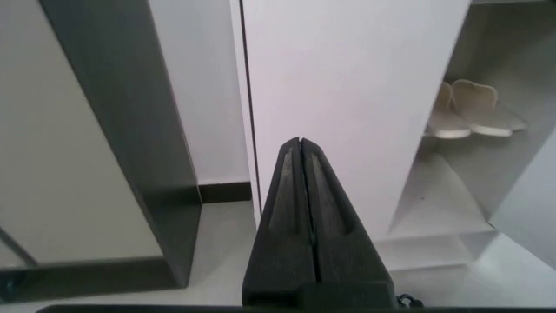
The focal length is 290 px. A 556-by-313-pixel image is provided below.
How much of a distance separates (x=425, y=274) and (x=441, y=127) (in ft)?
1.226

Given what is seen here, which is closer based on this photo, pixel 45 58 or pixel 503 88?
pixel 45 58

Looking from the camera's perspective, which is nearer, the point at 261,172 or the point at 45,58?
the point at 45,58

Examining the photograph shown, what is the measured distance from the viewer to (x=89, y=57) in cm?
33.2

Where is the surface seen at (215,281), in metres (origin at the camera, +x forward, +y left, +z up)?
(0.663, 0.137, -0.278)

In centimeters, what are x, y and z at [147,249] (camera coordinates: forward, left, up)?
(53.4, 23.7, -16.5)

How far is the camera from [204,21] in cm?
54.1

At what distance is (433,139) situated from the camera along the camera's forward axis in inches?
28.37

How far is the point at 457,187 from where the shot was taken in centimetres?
64.7

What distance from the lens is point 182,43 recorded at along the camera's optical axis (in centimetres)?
56.5

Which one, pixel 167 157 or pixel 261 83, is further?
pixel 167 157

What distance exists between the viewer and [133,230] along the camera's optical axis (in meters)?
0.498

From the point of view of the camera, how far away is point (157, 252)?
21.35 inches

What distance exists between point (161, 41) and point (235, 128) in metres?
0.239

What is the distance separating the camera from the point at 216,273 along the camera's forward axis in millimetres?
676

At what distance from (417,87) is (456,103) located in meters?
0.216

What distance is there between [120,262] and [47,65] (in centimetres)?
38.9

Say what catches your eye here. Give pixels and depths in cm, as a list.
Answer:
- white slippers (473, 109): 50.1 cm
